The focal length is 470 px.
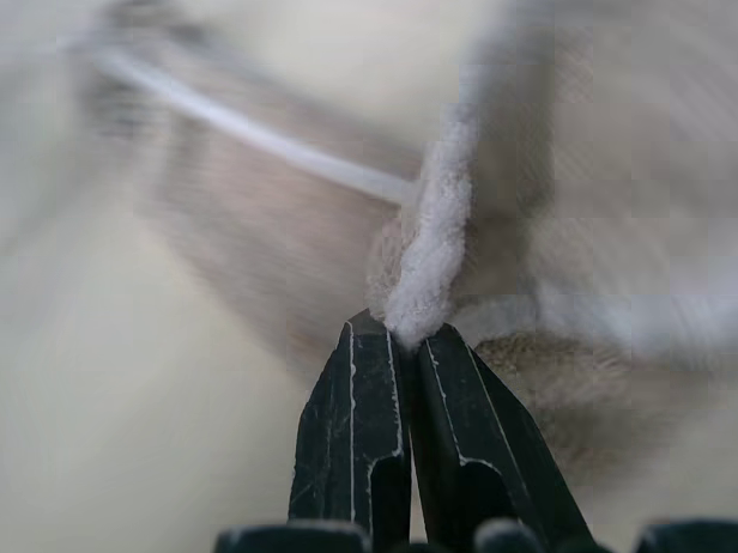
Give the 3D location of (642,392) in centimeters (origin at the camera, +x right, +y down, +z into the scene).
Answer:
(5.3, 2.3, 9.4)

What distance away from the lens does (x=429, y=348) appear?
76 mm

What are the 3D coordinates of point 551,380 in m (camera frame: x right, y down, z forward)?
(0.038, 0.021, 0.099)

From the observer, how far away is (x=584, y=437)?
9.4cm

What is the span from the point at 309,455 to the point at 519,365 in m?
0.06

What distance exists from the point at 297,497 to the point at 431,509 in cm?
2.0

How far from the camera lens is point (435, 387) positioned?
6.9 centimetres

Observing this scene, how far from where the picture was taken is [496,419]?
0.214 feet

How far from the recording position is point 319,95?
0.21 m

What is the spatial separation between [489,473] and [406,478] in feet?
0.03

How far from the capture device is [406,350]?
0.08 m

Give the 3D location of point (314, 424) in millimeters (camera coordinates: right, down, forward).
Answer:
(-8, 21, 67)

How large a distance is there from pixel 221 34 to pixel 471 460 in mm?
256

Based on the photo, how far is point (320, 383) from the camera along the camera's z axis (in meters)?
0.07

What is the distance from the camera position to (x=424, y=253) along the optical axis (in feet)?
0.28

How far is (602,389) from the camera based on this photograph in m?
0.10
